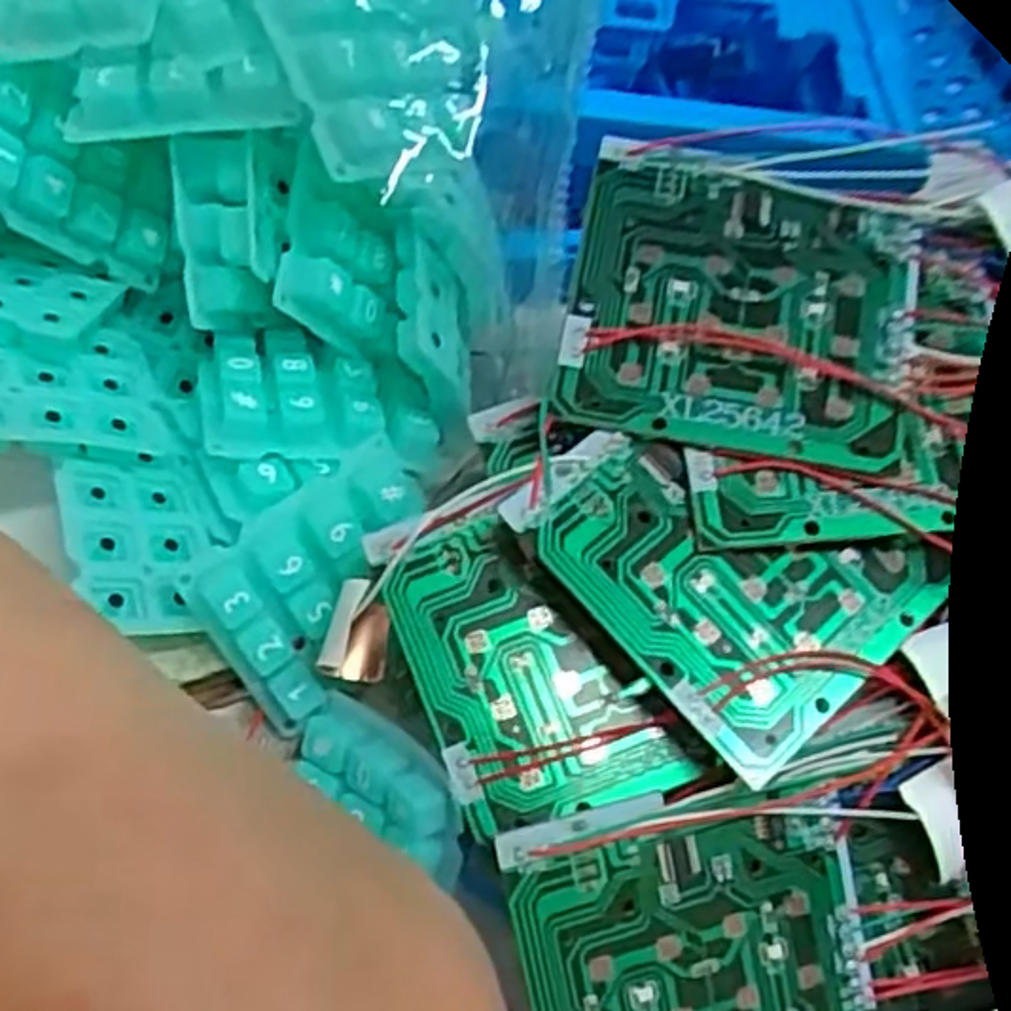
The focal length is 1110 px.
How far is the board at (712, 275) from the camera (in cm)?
24.0
